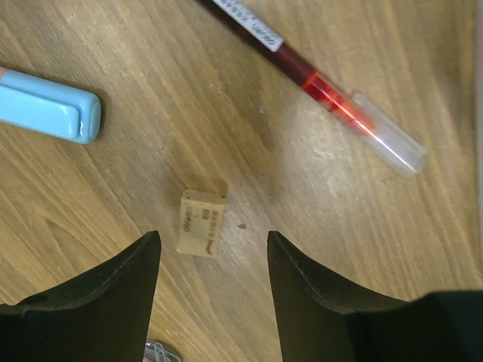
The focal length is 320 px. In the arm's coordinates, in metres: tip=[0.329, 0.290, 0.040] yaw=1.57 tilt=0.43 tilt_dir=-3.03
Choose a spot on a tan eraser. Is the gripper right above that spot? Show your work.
Tan eraser: at (202, 210)
Spot straight below the gripper: (214, 225)
Gap right in the picture: about -0.006 m
Gap up in the picture: about 0.008 m
Picture right, in the arm's axes = (cos(yaw), sin(yaw)) = (cos(1.57), sin(1.57)) = (0.001, 1.000)
Picture up, in the arm's axes = (-sin(yaw), cos(yaw)) = (-1.000, 0.001)
Move = gap right * picture right + gap up * picture up = -0.006 * (0.001, 1.000) + 0.008 * (-1.000, 0.001) = (-0.008, -0.006) m
Target = tip + move = (0.329, 0.290) + (-0.008, -0.006) = (0.321, 0.284) m
Distance to move = sqrt((-0.008)^2 + (-0.006)^2) = 0.010 m
Lined up (within 0.02 m)? 0.010 < 0.02, so yes
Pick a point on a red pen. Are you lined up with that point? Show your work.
Red pen: at (357, 113)
Spot straight below the gripper: (214, 225)
Gap right in the picture: about 0.062 m
Gap up in the picture: about 0.055 m
Picture right, in the arm's axes = (cos(yaw), sin(yaw)) = (cos(1.57), sin(1.57)) = (0.001, 1.000)
Picture up, in the arm's axes = (-sin(yaw), cos(yaw)) = (-1.000, 0.001)
Move = gap right * picture right + gap up * picture up = 0.062 * (0.001, 1.000) + 0.055 * (-1.000, 0.001) = (-0.055, 0.062) m
Target = tip + move = (0.329, 0.290) + (-0.055, 0.062) = (0.274, 0.352) m
Distance to move = sqrt((-0.055)^2 + 0.062^2) = 0.083 m
Lined up (within 0.02 m)? 0.083 >= 0.02, so no
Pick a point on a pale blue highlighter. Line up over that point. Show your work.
Pale blue highlighter: at (38, 105)
Spot straight below the gripper: (214, 225)
Gap right in the picture: about -0.073 m
Gap up in the picture: about 0.060 m
Picture right, in the arm's axes = (cos(yaw), sin(yaw)) = (cos(1.57), sin(1.57)) = (0.001, 1.000)
Picture up, in the arm's axes = (-sin(yaw), cos(yaw)) = (-1.000, 0.001)
Move = gap right * picture right + gap up * picture up = -0.073 * (0.001, 1.000) + 0.060 * (-1.000, 0.001) = (-0.060, -0.073) m
Target = tip + move = (0.329, 0.290) + (-0.060, -0.073) = (0.269, 0.217) m
Distance to move = sqrt((-0.060)^2 + (-0.073)^2) = 0.094 m
Lined up already (within 0.02 m)? 0.094 >= 0.02, so no
